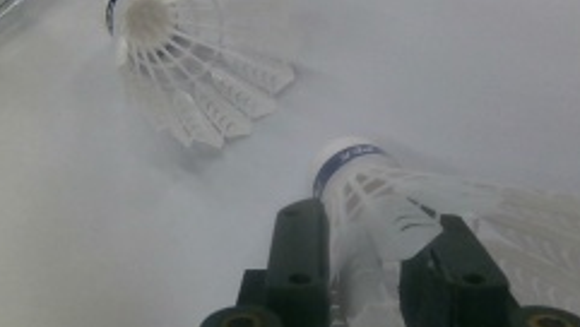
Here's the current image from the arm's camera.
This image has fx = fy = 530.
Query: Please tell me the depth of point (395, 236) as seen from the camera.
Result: Its depth is about 9.7 cm.
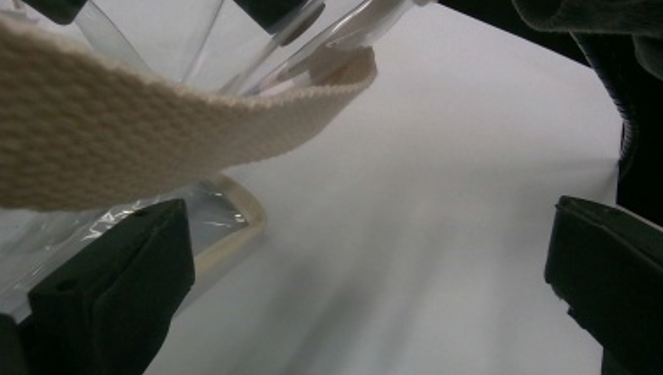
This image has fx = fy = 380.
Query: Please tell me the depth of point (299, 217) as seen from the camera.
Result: Its depth is about 20.4 cm.
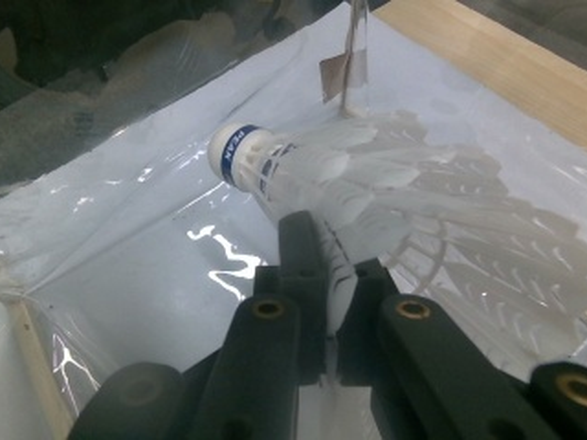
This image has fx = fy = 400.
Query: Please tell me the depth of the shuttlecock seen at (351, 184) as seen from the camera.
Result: Its depth is about 14.2 cm.
